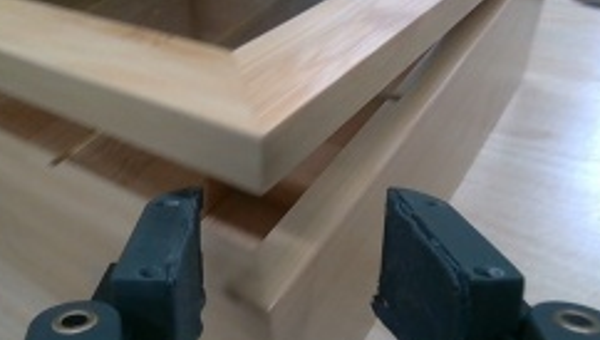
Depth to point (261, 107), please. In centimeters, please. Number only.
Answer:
8.7
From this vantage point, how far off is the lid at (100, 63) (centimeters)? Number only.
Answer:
11.6
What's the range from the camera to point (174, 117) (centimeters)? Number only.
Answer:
9.2
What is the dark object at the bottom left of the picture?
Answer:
It is one of the gripper's fingers.
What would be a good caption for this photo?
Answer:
A gripper's two dark fingers in front of the corner of a wooden box with its framed lid partly raised.
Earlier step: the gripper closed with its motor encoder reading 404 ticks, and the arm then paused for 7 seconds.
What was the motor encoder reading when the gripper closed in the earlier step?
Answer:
The motor encoder read 404 ticks.
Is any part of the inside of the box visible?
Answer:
Yes, part of the inside can be seen.
